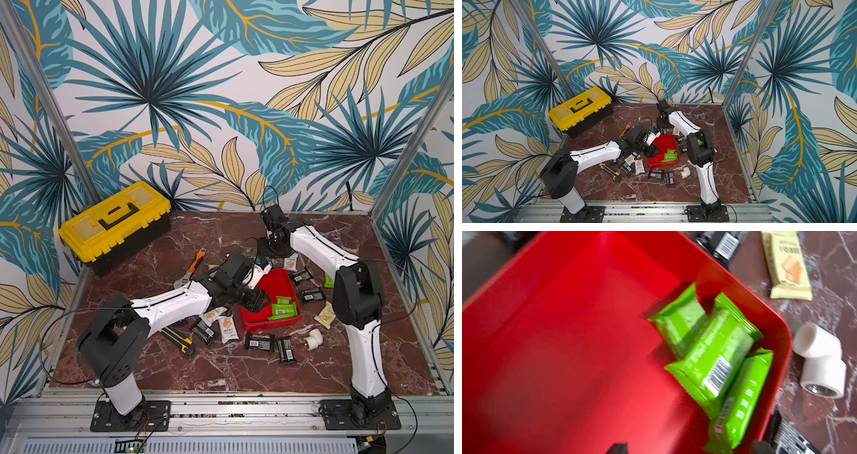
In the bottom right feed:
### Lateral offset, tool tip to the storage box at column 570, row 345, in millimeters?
left by 91mm

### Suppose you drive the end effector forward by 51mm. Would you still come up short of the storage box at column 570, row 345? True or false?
true

